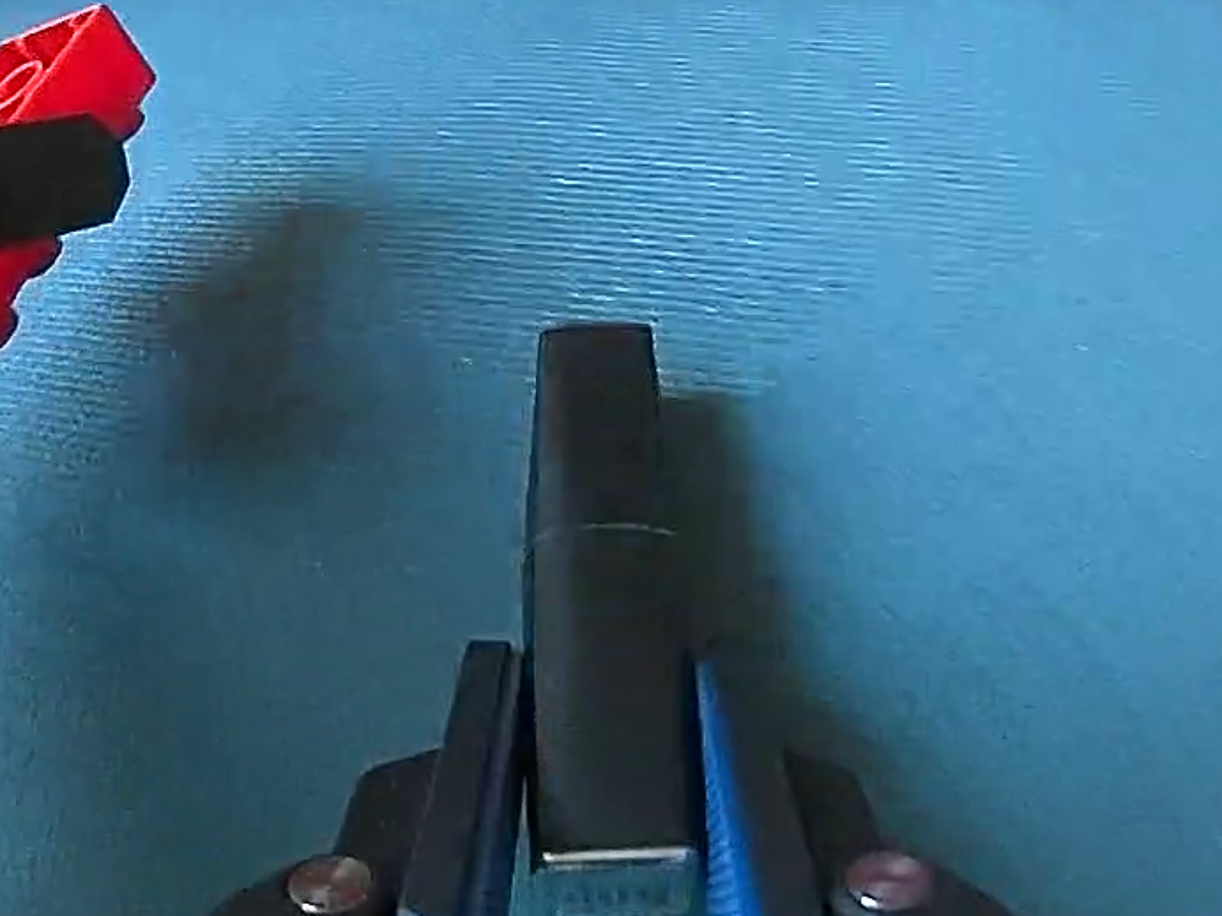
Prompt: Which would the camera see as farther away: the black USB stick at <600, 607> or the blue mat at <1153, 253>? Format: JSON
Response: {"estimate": "blue mat"}

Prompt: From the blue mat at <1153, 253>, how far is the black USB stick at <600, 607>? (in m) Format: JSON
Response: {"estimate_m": 0.121}

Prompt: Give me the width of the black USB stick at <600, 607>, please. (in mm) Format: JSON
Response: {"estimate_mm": 18}

